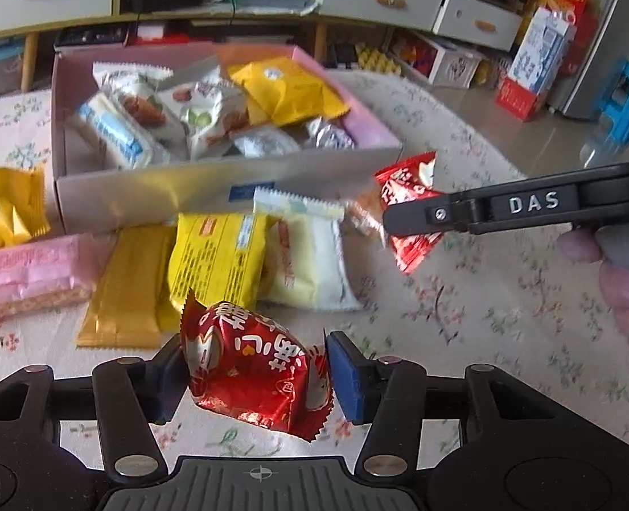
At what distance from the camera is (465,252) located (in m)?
0.327

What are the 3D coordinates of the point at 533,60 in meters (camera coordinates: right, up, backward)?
(0.882, 0.741, -1.384)

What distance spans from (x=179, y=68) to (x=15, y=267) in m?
0.267

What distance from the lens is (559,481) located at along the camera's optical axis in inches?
2.11

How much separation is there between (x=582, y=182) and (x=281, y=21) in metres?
1.141

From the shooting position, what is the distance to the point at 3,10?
0.644 m

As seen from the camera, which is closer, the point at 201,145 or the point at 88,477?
the point at 88,477

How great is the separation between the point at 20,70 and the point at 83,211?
0.954 m

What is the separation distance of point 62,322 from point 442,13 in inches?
57.37

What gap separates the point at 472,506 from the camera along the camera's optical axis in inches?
2.03

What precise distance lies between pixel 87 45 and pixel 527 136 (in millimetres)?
1532

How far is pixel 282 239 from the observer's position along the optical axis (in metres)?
0.249

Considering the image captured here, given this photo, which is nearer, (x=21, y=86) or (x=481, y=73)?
(x=21, y=86)

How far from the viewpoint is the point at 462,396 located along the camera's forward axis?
92 millimetres

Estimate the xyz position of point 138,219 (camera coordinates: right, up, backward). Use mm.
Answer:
(-109, 22, -248)

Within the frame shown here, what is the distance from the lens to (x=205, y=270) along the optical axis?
214 millimetres

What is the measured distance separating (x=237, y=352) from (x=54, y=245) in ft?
0.458

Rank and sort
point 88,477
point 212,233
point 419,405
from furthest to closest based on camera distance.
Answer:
point 212,233 > point 419,405 > point 88,477

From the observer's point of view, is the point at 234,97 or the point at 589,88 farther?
the point at 589,88

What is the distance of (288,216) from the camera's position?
0.267 meters

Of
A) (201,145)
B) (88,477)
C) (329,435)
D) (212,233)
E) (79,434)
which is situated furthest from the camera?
(201,145)

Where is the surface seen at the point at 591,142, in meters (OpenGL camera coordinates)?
(1.410, 0.540, -1.759)

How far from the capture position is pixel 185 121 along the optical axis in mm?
299
